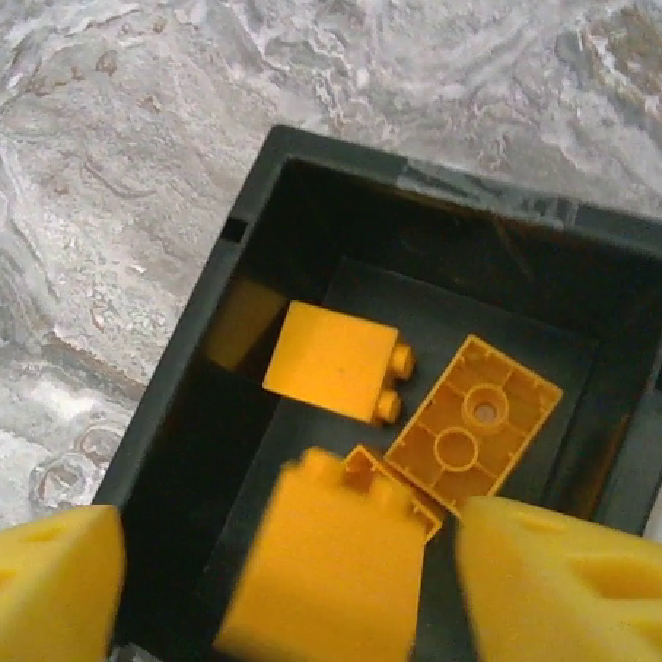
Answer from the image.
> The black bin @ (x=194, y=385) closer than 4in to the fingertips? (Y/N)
Y
